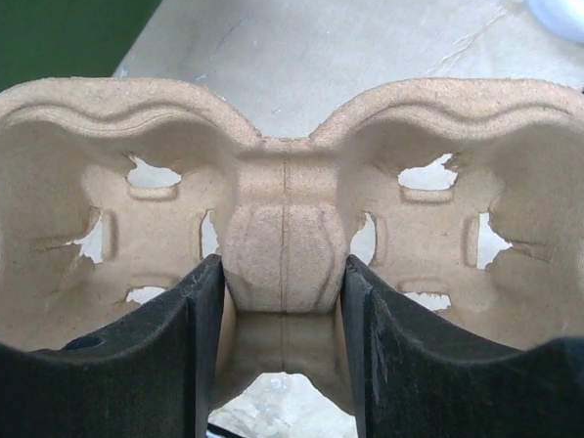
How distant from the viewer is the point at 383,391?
0.083 meters

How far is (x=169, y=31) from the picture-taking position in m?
0.279

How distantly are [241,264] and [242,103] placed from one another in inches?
7.21

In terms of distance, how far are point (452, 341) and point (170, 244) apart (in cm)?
11.9

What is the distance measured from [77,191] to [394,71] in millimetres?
203

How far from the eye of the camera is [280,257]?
0.124 meters

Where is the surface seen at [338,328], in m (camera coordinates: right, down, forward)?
(0.015, 0.034, 0.133)

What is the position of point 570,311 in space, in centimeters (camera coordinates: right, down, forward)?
(8.8, 2.9, 13.4)

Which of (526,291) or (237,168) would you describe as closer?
(237,168)

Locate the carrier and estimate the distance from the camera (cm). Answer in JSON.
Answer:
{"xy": [109, 174], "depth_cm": 16.1}

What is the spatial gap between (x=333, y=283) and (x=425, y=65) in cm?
19.8

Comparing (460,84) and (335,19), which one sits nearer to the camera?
(460,84)

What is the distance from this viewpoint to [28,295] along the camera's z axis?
14.5cm

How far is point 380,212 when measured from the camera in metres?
0.165

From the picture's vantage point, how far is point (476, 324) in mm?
167

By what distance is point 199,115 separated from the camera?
120mm

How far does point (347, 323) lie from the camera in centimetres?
12.8

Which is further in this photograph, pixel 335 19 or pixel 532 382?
pixel 335 19
